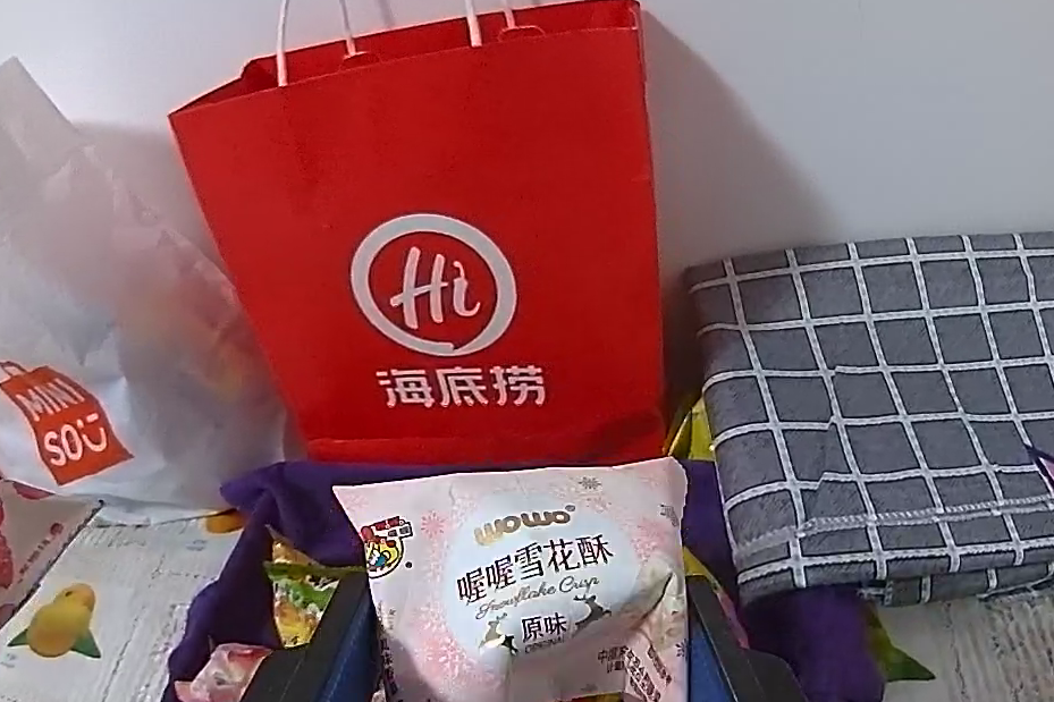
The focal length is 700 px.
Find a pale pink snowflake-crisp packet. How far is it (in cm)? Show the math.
Location: (521, 590)
Opposite edges: (382, 631), (683, 582)
Size in pixels = sqrt((683 - 382)^2 + (631 - 582)^2) = 305 px
Real size ≈ 4.8 cm
Depth = focal length * real size / size in pixels = 700 * 4.8 / 305 = 11.0 cm
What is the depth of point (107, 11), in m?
0.339
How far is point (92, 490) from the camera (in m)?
0.413
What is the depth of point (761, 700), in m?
0.083
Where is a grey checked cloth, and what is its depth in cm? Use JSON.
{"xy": [962, 415], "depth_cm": 35.3}
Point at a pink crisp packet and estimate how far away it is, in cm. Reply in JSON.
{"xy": [16, 529], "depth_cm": 13.0}
